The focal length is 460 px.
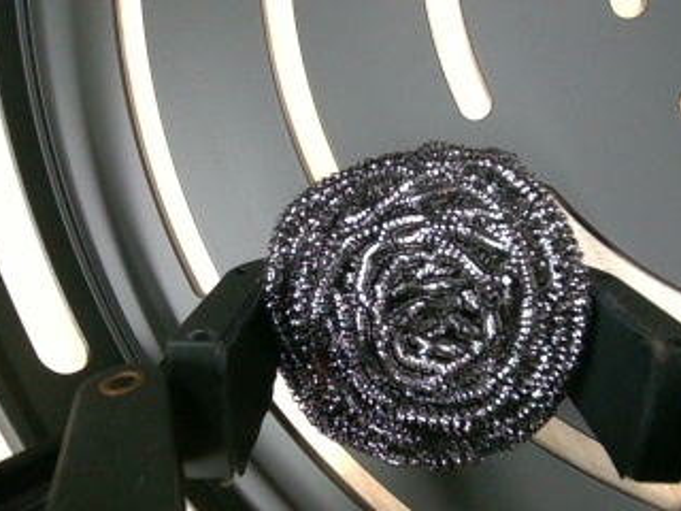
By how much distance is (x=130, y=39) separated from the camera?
12.6 cm

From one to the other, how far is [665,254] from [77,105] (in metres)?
0.153

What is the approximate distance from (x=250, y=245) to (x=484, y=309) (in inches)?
2.96

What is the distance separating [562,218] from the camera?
0.209 feet

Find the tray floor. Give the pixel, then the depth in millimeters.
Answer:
(577, 64), 105 millimeters

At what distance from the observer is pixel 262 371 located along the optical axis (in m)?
0.080

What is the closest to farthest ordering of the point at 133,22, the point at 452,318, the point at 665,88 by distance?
the point at 452,318, the point at 665,88, the point at 133,22

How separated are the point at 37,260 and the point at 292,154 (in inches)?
3.09

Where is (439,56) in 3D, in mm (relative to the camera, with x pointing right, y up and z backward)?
(24, 48, -111)

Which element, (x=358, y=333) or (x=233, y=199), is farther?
(x=233, y=199)

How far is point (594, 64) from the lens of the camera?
0.341ft

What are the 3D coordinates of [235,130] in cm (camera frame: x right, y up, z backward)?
(-2.7, 3.2, -12.2)

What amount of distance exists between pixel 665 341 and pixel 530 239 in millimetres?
23

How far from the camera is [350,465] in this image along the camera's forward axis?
0.394ft

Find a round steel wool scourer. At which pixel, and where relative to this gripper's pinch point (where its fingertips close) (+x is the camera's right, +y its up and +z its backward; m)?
[430,305], offset (-0.004, 0.000, 0.050)

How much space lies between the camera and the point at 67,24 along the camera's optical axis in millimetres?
127

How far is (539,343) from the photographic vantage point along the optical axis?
0.202 ft

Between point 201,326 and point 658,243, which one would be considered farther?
point 658,243

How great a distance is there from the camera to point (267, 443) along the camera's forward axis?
0.124 metres
